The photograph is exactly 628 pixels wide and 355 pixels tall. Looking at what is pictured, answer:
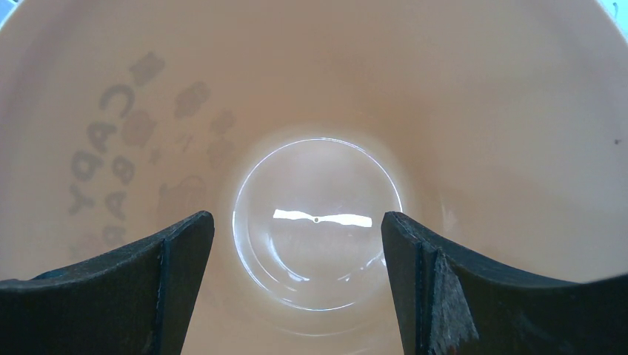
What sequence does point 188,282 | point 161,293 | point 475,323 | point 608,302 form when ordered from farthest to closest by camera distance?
point 188,282
point 161,293
point 475,323
point 608,302

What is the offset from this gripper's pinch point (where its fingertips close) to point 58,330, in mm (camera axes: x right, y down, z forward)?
(-37, 9, -93)

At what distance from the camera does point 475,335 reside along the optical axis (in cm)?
6.9

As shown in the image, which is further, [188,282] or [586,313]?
[188,282]

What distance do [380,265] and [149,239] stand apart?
0.151 metres

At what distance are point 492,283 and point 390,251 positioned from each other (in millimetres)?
73

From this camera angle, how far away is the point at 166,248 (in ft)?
0.324

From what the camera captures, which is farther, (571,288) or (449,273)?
(449,273)

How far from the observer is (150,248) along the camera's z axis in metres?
0.093

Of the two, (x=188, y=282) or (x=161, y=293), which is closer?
(x=161, y=293)

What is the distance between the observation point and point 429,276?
0.094 metres

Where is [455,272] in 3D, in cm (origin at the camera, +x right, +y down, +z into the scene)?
(3.5, 2.3, 7.9)

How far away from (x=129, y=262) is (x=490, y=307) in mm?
85

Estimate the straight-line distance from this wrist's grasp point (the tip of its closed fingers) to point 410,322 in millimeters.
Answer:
66

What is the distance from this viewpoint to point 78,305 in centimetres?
6.1

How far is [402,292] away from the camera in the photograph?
0.389 ft

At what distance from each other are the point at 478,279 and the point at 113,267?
0.084 meters

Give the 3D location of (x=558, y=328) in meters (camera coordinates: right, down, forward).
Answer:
(0.039, 0.023, 0.050)

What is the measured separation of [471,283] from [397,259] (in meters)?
0.056

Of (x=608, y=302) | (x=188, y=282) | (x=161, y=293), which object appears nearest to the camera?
(x=608, y=302)

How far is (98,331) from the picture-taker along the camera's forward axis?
67 mm

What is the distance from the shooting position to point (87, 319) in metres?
0.063

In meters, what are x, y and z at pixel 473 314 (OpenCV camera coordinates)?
(0.035, 0.029, 0.070)

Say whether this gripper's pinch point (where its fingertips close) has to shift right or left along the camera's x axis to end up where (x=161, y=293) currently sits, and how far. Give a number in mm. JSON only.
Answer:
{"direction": "left", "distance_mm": 37}

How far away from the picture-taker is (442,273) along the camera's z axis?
0.281 ft

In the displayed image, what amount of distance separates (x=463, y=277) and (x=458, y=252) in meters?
0.021
